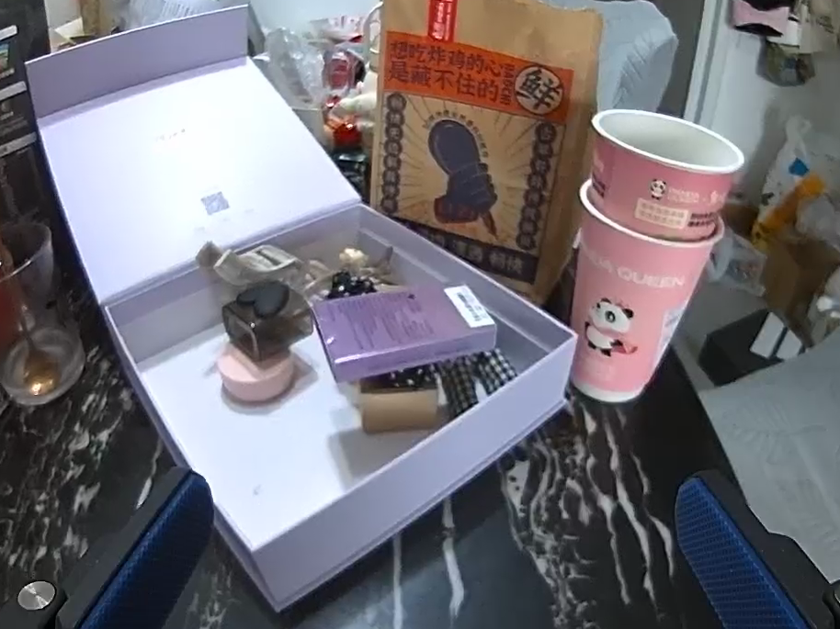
**What is the maximum extent of the small purple box near x=423, y=323?
A) 9.0 centimetres
B) 3.1 centimetres
C) 5.3 centimetres**
A) 9.0 centimetres

**How far does the camera sit from the lilac gift box near x=173, y=150?
A) 19.5 centimetres
B) 41.5 centimetres**
B) 41.5 centimetres

**For this image, determine the depth of the small purple box near x=423, y=323.
A) 30.0 centimetres
B) 65.0 centimetres**
A) 30.0 centimetres

**What's the depth of the brown paper bag near x=484, y=112 in this frame?
A) 58.3 centimetres
B) 37.4 centimetres**
B) 37.4 centimetres

